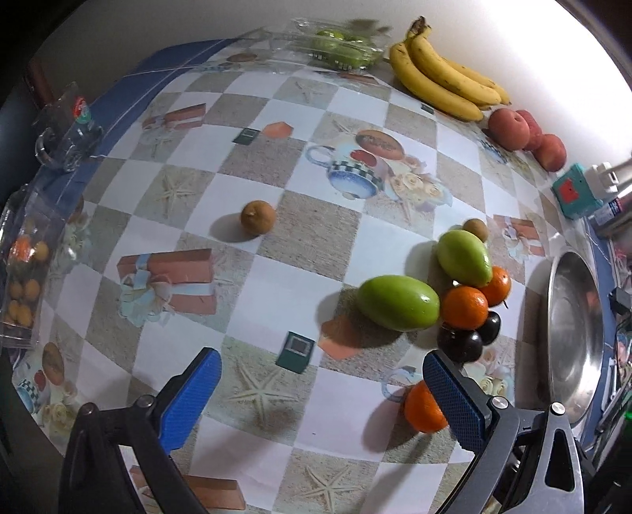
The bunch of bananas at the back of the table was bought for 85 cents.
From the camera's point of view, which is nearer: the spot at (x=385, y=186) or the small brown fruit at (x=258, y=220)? The small brown fruit at (x=258, y=220).
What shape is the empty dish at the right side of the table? Round
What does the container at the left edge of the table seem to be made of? Clear plastic
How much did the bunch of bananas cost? 85 cents
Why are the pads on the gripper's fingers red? The pads on the gripper's fingers are blue, not red.
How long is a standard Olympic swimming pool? 50 metres
